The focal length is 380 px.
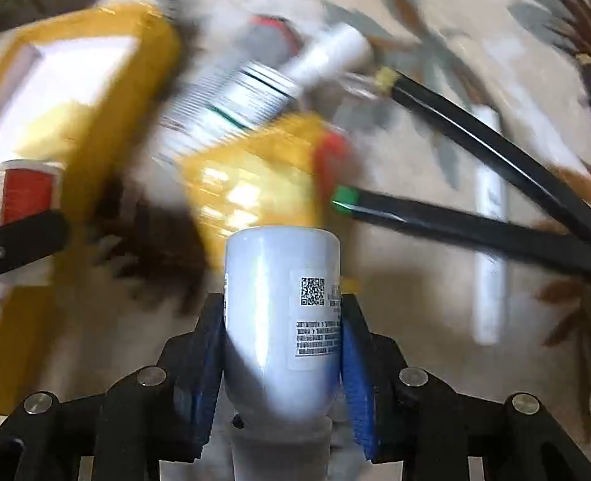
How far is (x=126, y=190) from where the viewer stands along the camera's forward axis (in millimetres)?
230

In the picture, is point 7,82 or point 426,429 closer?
point 426,429

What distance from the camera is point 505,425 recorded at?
0.066 m

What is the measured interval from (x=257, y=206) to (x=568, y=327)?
0.158 metres

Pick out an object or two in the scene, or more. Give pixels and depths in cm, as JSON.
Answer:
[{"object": "blanket", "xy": [439, 13], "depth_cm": 20.1}, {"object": "white bottle", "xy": [280, 300], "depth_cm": 10.0}]

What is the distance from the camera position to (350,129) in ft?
0.680

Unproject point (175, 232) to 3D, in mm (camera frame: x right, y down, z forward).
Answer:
(-67, -4, 208)

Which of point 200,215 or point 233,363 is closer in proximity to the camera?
point 233,363

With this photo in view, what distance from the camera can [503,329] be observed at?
15.4 centimetres

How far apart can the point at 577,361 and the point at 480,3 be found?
0.825 ft

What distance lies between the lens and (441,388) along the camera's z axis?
76mm

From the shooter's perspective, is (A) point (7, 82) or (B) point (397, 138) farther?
(A) point (7, 82)

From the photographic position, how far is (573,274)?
0.151 m

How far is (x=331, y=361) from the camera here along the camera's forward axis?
0.101 m

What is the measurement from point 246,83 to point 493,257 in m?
0.150

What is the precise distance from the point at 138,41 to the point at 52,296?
0.594 ft

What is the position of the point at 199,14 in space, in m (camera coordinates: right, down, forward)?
(-0.080, -0.190, 0.276)

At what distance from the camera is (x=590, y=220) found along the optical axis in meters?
0.139
